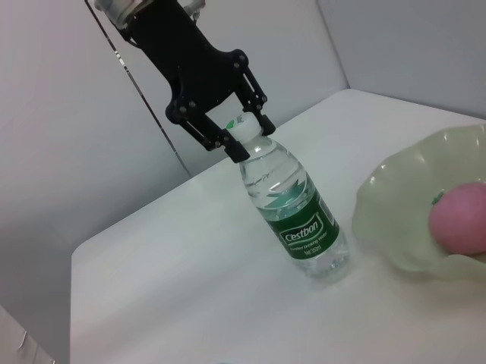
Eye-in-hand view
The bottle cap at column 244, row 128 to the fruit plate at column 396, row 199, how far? approx. 7.7 inches
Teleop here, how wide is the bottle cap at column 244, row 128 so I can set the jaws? approx. 1.0 inches
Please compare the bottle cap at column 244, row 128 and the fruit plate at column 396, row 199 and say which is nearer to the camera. the bottle cap
